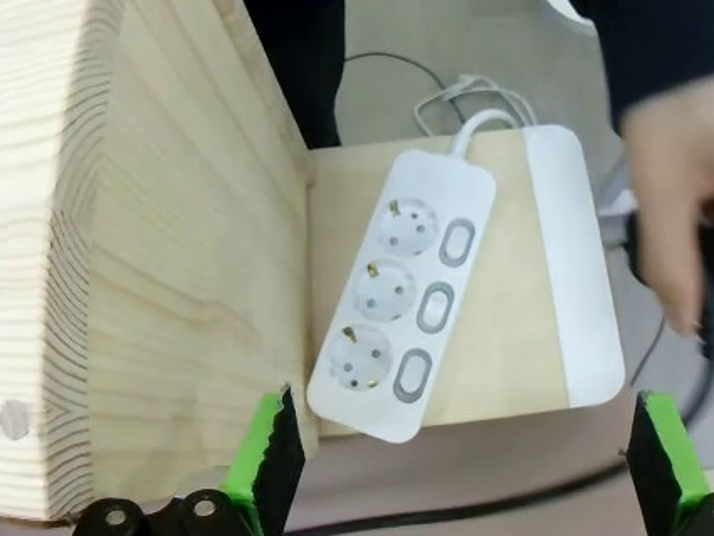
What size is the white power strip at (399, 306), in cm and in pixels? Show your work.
Actual span ≈ 17.6 cm
Edge pixels: (356, 428), (452, 156)
Span in pixels = √((452 - 356)² + (428 - 156)²) = 288 px
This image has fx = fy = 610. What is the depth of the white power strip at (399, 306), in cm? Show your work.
Depth = focal length × actual span / span in pixels = 610 × 17.6 / 288 = 37.3 cm
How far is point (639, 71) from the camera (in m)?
0.210
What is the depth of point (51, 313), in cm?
10.3
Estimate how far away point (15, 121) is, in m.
0.112
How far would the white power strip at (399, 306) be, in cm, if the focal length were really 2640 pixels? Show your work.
Depth = focal length × actual span / span in pixels = 2640 × 17.6 / 288 = 161.3 cm
